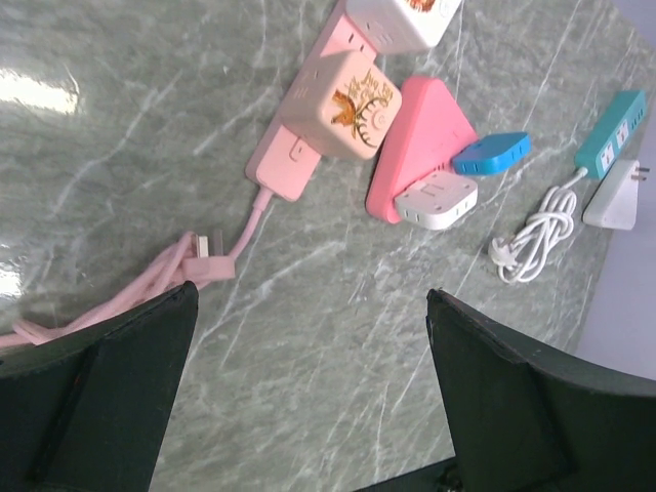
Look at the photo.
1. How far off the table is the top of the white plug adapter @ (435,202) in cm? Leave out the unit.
9.3
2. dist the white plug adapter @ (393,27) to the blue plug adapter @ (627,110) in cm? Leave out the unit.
52.8
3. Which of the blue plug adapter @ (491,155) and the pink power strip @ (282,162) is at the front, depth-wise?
pink power strip
